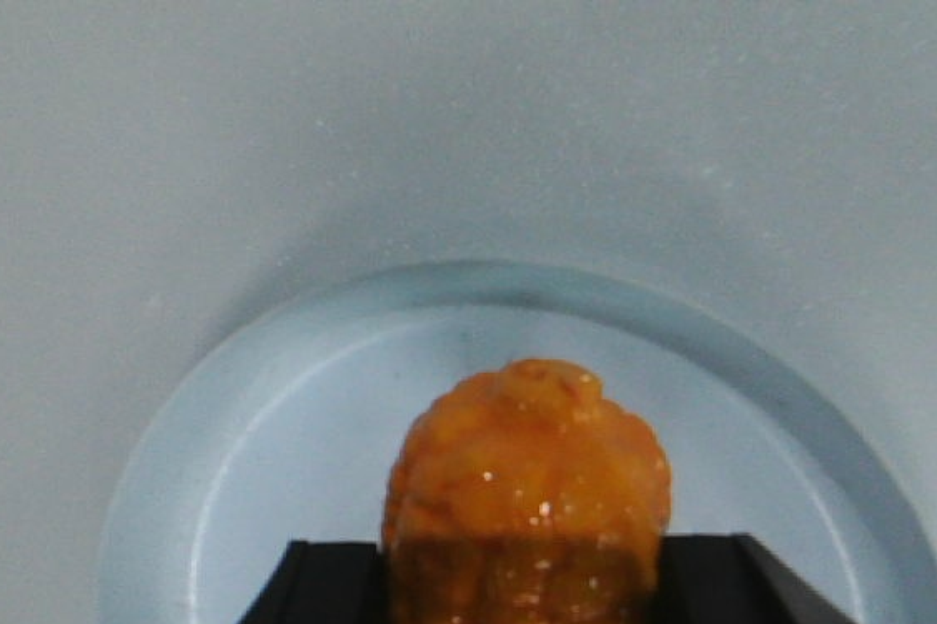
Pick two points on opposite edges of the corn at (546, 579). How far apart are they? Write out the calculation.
Real span: about 3.5 cm
Opposite edges: (391, 579), (654, 579)
Apparent span = 654 - 391 = 263 px
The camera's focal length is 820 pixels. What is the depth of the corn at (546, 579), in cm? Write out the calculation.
Distance = focal length * real span / apparent span = 820 * 3.5 / 263 = 10.9 cm
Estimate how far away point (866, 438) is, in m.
0.168
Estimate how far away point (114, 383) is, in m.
0.198
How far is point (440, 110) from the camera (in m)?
0.172
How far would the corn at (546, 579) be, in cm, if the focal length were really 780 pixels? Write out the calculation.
Distance = focal length * real span / apparent span = 780 * 3.5 / 263 = 10.4 cm
